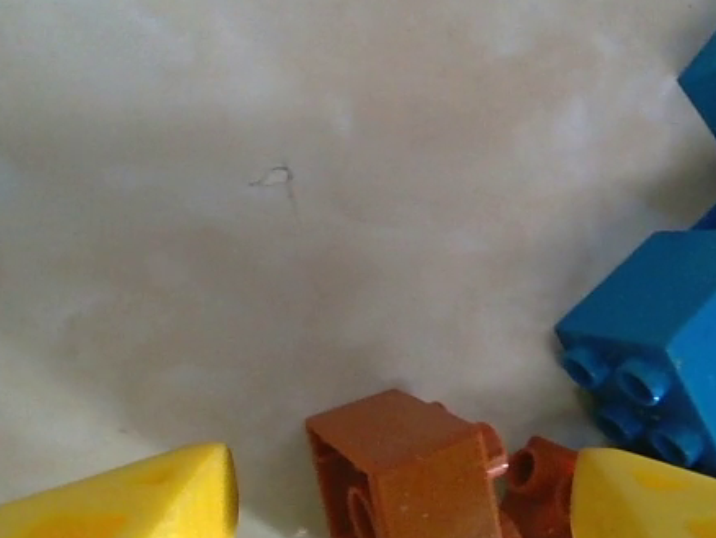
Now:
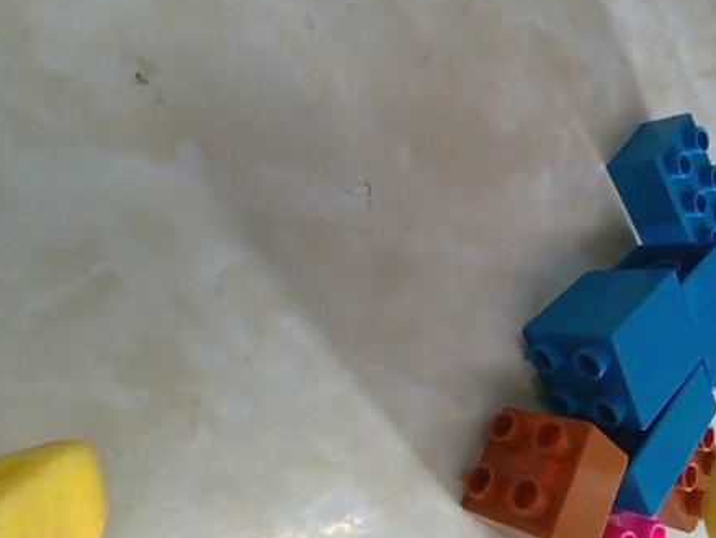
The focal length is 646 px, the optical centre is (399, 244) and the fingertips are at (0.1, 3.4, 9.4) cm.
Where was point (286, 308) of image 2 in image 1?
[174, 356]
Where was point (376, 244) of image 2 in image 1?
[307, 247]
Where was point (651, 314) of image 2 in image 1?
out of view
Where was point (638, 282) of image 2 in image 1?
out of view
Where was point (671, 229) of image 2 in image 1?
out of view
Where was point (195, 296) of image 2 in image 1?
[31, 362]
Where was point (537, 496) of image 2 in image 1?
out of view
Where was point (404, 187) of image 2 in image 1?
[345, 161]
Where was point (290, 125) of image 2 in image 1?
[149, 104]
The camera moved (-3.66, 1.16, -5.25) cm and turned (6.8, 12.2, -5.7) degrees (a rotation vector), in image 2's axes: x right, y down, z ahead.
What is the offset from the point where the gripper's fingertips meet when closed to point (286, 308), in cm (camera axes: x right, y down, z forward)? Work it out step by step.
Match in image 1: (174, 356)
Lens distortion: small
With the camera's turn undone = (174, 356) rotated by (-6.8, -12.2, 5.7) degrees = (-21, 420)
Shift in x = -21 − 286 = -307 px
Pixels from centre = -21 − 399 = -420 px
Depth = (focal length × move right − pixels from centre × move ahead) / shift = (646 × (-3.66) − (-420) × (-5.25)) / (-307) = (-2364.36 − 2205) / (-307) = -4569.36 / (-307) = 14.9 cm
Right of the camera = (x − centre x) × depth / focal length = (286 − 399) × 14.9 / 646 = -2.6 cm
Down from the camera = (y − centre y) × depth / focal length = (308 − 244) × 14.9 / 646 = 1.5 cm
Offset = (right, down, depth) − fingertips = (-2.6, 1.5, 14.9) − (0.1, 3.4, 9.4) = (-2.7, -1.9, 5.5) cm
Between the fingers? no
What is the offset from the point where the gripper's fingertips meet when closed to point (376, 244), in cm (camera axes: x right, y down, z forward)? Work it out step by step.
Match in image 1: (307, 247)
Lens distortion: small
With the camera's turn undone = (307, 247) rotated by (-6.8, -12.2, 5.7) degrees = (155, 310)
Shift in x = 155 − 376 = -221 px
Pixels from centre = 155 − 399 = -244 px
Depth = (focal length × move right − pixels from centre × move ahead) / shift = (646 × (-3.66) − (-244) × (-5.25)) / (-221) = (-2364.36 − 1281) / (-221) = -3645.36 / (-221) = 16.5 cm
Right of the camera = (x − centre x) × depth / focal length = (376 − 399) × 16.5 / 646 = -0.6 cm
Down from the camera = (y − centre y) × depth / focal length = (244 − 244) × 16.5 / 646 = 0.0 cm
Offset = (right, down, depth) − fingertips = (-0.6, 0.0, 16.5) − (0.1, 3.4, 9.4) = (-0.7, -3.4, 7.1) cm
Between the fingers? no
